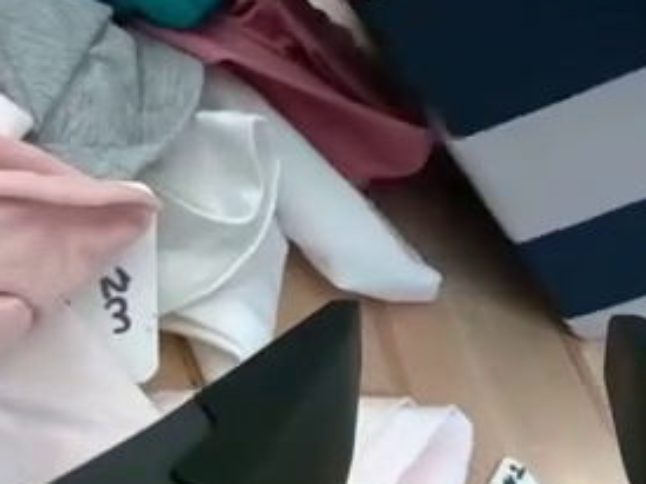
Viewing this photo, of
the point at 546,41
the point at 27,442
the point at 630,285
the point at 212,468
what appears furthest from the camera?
the point at 630,285

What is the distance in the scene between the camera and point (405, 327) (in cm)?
29.6

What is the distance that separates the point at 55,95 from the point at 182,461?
158mm

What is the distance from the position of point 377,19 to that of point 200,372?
4.38 inches

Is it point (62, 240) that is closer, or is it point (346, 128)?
point (62, 240)

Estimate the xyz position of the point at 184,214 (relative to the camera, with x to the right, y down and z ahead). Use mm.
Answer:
(-40, -8, 228)

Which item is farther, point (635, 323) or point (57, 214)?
point (57, 214)

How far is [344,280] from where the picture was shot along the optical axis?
28.3 centimetres

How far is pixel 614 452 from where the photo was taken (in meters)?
0.320

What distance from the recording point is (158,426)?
0.231 feet

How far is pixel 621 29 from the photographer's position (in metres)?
0.220

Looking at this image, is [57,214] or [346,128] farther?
[346,128]

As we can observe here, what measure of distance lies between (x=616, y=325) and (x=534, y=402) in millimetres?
223

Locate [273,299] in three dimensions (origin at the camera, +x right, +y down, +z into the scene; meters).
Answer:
(-0.015, 0.018, 0.248)

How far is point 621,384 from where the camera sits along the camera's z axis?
95 mm

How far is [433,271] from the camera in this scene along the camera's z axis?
12.19 inches

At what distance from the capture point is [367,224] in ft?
0.928

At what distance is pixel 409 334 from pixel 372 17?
12.9cm

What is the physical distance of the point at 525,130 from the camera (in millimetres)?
249

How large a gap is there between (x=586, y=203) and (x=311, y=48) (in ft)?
0.382

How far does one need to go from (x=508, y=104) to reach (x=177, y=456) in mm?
201

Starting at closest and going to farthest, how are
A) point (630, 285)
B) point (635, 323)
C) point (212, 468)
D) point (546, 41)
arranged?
point (212, 468) < point (635, 323) < point (546, 41) < point (630, 285)

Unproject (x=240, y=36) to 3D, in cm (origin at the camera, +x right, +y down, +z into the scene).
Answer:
(-2.8, -7.1, 26.5)
